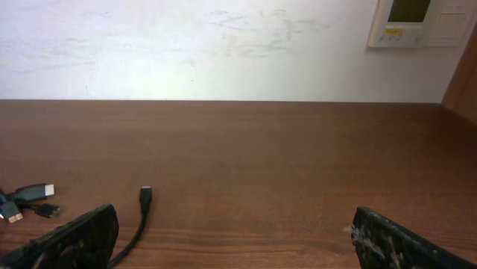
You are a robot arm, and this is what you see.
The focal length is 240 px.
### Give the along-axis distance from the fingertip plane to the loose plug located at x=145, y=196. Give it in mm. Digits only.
189

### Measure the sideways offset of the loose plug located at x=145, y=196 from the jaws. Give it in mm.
left by 124

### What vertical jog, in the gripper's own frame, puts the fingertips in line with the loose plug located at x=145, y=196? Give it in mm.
down by 141

